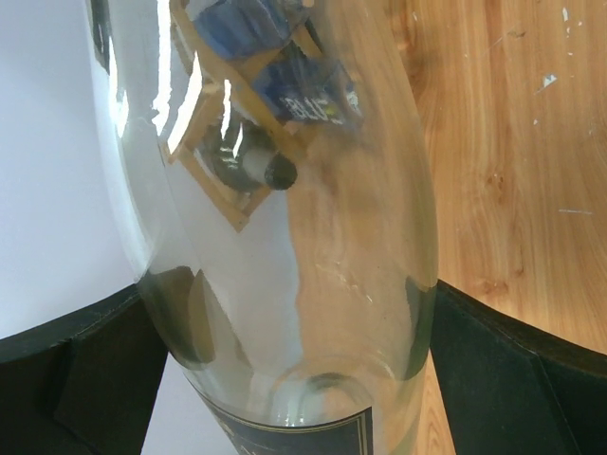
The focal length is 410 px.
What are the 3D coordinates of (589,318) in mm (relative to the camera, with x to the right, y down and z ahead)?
(199, 63, 281)

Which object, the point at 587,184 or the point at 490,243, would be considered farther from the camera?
the point at 490,243

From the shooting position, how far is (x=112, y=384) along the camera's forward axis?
0.096 meters

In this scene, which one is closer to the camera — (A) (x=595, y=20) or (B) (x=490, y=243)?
(A) (x=595, y=20)

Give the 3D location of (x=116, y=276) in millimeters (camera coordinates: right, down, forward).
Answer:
(-290, 76, 629)

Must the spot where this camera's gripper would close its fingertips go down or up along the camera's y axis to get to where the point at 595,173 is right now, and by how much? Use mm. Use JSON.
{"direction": "up", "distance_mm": 55}

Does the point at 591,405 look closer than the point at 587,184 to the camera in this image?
Yes

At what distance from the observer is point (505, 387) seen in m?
0.089

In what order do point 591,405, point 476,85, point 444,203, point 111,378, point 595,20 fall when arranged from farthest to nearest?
point 444,203 > point 476,85 > point 595,20 > point 111,378 > point 591,405

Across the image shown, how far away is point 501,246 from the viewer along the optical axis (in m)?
0.338

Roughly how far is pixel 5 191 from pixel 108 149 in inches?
5.88

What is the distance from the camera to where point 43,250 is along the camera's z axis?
1.931ft

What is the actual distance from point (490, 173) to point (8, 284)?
63.1cm

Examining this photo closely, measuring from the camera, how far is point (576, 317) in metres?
0.289

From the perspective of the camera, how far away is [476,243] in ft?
1.183

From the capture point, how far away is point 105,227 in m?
0.623

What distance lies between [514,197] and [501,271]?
2.50 inches

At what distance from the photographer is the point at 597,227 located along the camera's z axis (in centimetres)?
26.9

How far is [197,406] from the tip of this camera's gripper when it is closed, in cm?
63.1

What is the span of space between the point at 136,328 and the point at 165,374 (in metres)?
0.621

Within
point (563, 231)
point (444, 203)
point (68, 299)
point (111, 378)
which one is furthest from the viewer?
point (68, 299)

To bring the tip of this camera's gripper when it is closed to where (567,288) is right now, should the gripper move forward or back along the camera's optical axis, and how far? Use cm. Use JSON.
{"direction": "forward", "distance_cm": 14.3}

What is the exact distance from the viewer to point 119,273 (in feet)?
2.073

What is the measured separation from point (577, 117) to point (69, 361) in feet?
1.038

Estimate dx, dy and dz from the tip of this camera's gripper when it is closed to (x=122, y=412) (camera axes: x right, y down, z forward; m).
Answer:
(-0.045, 0.027, -0.047)

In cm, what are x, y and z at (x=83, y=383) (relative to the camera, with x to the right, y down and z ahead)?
(-4.6, 3.2, 8.4)

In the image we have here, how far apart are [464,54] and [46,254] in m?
0.595
